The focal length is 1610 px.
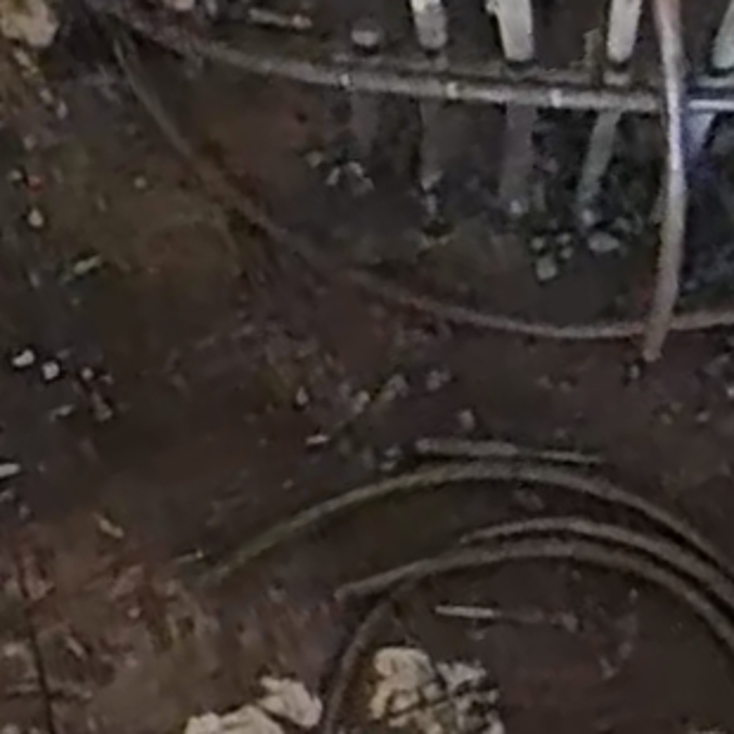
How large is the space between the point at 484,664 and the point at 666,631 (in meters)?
0.042

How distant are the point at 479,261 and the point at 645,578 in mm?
85

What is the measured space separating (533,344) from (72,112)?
0.409ft

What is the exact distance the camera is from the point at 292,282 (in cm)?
38.6

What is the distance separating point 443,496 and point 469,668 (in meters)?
0.040

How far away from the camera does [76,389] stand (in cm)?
37.8

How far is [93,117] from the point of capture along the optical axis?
0.393m

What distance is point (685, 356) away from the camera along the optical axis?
1.238 feet

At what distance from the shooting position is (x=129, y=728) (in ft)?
1.187

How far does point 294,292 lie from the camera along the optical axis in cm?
38.6

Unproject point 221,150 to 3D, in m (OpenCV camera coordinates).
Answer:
(-0.035, -0.052, 0.393)

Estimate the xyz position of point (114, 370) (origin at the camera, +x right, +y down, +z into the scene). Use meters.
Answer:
(-0.059, 0.001, 0.380)

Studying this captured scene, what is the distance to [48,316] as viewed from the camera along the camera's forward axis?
38.1cm

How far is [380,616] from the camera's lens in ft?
1.203

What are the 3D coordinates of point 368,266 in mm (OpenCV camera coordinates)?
(0, -24, 386)

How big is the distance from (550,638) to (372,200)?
0.112 meters

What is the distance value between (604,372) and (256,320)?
8.3 cm

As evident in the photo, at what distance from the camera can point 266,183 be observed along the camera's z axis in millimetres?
391
